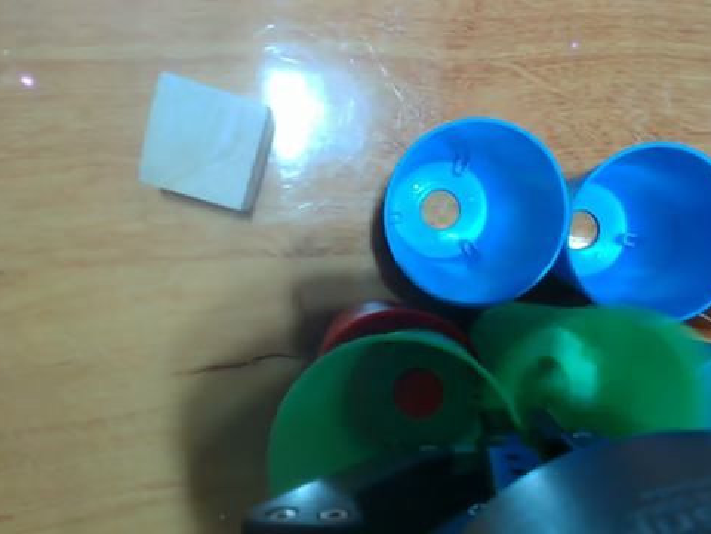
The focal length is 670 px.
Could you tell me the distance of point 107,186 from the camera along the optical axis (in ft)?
1.147

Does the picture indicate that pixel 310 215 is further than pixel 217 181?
Yes

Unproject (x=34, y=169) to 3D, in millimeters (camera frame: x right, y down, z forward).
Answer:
(-159, -48, 347)

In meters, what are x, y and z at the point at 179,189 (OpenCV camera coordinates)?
(-0.077, -0.034, 0.301)

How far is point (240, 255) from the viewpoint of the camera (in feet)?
1.172

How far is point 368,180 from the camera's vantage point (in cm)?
35.6

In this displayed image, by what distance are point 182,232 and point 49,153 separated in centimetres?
7.4

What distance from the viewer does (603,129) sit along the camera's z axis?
1.181 ft

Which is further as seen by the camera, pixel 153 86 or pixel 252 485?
pixel 252 485

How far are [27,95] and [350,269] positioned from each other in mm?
180

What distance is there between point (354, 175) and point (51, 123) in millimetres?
151

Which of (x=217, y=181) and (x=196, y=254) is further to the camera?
(x=196, y=254)

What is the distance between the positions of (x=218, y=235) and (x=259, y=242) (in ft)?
0.070

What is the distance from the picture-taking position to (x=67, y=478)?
365mm

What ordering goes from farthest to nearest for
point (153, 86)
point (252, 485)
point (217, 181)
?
point (252, 485) > point (153, 86) > point (217, 181)

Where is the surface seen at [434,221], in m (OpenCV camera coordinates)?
(0.043, -0.025, 0.361)

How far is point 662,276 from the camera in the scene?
31.8 centimetres

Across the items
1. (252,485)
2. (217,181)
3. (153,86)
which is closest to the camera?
(217,181)

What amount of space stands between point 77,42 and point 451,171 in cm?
19.6

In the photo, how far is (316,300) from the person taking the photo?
0.362 m

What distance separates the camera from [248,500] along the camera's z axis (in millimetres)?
372

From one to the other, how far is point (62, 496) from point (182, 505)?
0.202 feet

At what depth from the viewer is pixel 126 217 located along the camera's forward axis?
352mm
